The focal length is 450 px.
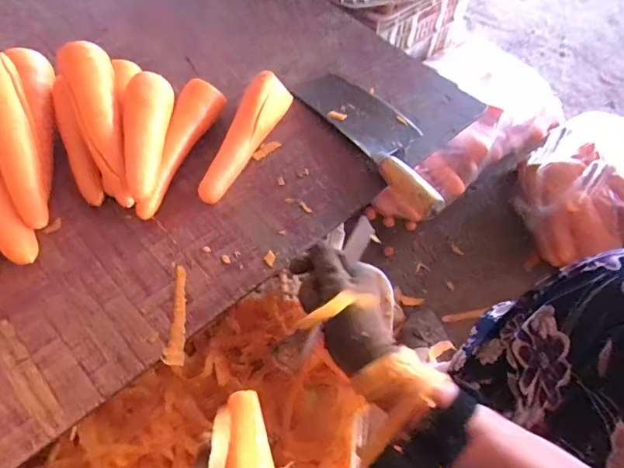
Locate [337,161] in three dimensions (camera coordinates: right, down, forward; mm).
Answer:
(31, -90, 553)

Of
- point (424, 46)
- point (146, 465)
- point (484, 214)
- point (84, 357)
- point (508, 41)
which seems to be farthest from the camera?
point (508, 41)

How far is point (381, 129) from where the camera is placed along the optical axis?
1.878 ft

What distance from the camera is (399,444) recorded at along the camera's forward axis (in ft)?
1.249

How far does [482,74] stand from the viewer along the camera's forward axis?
914 millimetres

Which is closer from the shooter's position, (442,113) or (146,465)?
(146,465)

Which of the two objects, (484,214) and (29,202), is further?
(484,214)

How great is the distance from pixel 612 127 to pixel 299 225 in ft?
2.138

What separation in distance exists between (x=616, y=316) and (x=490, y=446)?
158 mm

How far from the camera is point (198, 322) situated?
44.2 cm

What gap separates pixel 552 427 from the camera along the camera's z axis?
38.9cm

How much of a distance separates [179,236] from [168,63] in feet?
0.932

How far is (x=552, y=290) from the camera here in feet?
1.481

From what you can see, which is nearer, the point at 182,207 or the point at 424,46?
the point at 182,207

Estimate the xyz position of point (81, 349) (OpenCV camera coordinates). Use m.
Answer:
(-0.217, 0.109, 0.421)

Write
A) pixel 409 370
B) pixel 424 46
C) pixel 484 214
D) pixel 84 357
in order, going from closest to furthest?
pixel 409 370 < pixel 84 357 < pixel 484 214 < pixel 424 46

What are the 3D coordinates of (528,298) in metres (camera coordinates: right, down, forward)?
(0.237, 0.071, 0.488)

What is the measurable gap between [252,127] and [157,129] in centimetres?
10.7

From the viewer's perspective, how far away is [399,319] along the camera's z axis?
0.831 meters

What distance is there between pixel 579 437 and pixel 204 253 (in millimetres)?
385

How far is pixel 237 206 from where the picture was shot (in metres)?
0.513

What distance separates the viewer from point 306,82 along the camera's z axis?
619 mm

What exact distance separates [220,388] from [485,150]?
0.632m
